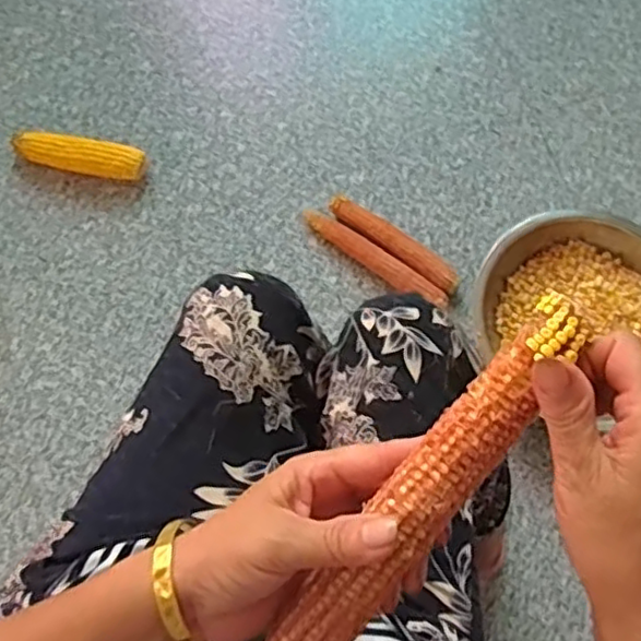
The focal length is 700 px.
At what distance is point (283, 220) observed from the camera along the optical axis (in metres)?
0.998

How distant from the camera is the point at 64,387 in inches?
37.61

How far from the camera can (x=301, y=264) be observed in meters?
0.978

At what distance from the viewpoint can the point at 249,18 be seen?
110.1 centimetres

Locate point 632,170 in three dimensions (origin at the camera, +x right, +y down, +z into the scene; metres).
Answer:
(0.459, -0.219, 0.981)

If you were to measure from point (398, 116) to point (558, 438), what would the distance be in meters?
0.823

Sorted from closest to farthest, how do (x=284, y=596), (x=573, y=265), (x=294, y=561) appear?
(x=294, y=561), (x=284, y=596), (x=573, y=265)

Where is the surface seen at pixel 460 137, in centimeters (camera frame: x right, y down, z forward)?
(21.0, -27.5, 101.5)

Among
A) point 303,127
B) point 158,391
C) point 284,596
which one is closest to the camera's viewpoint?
point 284,596

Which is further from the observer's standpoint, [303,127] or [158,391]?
[303,127]

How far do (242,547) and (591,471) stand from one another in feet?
0.497

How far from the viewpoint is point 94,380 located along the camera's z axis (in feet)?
3.145

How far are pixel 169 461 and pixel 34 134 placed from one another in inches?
26.26

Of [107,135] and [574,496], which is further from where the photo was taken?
[107,135]

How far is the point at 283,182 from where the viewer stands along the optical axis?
101.6cm

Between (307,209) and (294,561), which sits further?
(307,209)

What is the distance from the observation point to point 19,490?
0.925 metres

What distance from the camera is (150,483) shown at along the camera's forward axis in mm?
516

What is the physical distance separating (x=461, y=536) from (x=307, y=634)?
0.612 ft

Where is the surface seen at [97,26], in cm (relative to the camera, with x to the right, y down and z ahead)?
(-35.0, -46.5, 110.5)

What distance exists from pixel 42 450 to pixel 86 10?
68.2cm

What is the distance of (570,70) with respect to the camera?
1.034 meters

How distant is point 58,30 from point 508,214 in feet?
2.496
